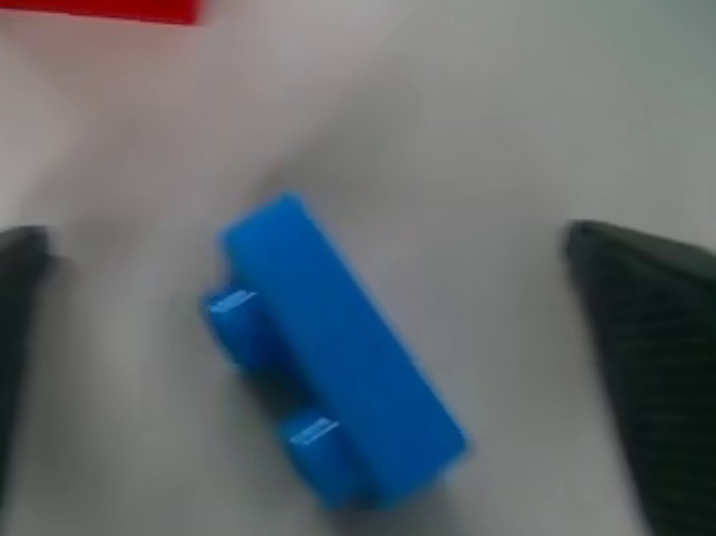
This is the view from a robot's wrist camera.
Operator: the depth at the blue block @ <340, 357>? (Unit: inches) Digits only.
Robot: 3.5
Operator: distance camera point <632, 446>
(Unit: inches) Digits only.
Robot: 3.4
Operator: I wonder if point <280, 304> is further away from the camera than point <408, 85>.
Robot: No.
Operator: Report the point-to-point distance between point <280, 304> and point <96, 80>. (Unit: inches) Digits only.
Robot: 1.6
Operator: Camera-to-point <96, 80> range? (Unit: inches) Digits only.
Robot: 4.2
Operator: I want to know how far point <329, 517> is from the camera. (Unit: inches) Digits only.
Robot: 3.8
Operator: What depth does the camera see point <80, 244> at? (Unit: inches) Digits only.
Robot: 4.0
